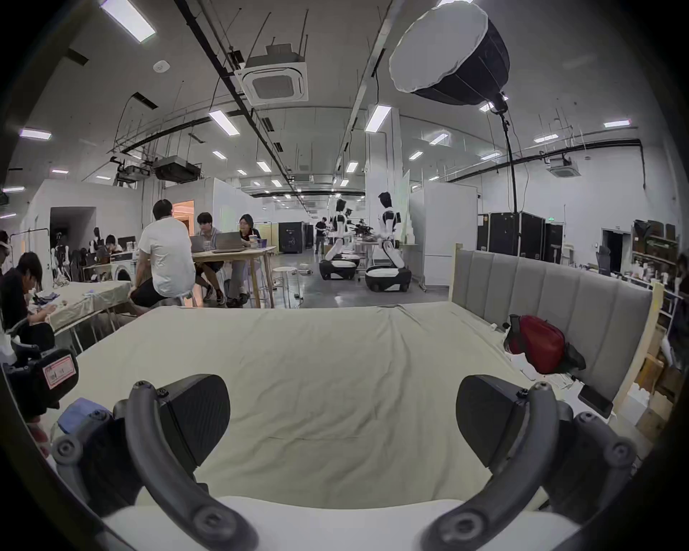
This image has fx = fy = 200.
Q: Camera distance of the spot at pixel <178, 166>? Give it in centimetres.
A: 425.7 cm
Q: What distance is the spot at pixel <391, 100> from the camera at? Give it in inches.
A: 174.3 in
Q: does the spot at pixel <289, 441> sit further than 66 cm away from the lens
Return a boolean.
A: false
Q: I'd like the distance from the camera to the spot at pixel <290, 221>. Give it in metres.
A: 7.556 m
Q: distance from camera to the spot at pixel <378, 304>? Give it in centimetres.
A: 259.9 cm
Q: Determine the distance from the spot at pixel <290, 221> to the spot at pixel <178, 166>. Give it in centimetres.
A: 460.6 cm
